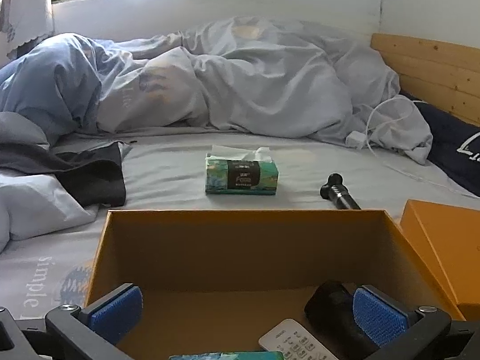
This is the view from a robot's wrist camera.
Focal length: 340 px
Would an on-camera flash light the remote more strongly than the tissue pack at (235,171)?
yes
If a horizontal line sweeps down the photo from its top edge, which would it touch first, the tissue pack or the remote?
the tissue pack
Suppose you list the objects from nearest to farthest relative to the camera. Is the remote listed earlier than the tissue pack?
yes
